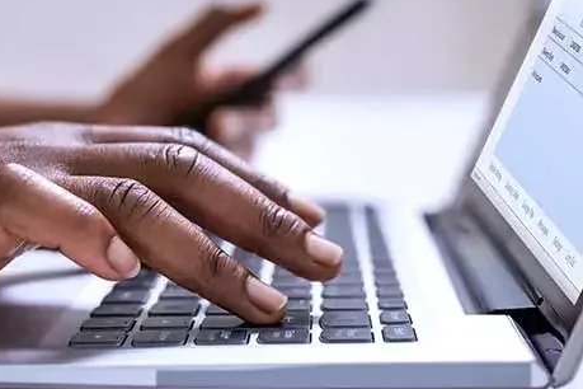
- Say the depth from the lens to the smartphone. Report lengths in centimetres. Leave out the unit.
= 100.0
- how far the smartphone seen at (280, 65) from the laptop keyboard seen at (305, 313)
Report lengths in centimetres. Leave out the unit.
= 42.7
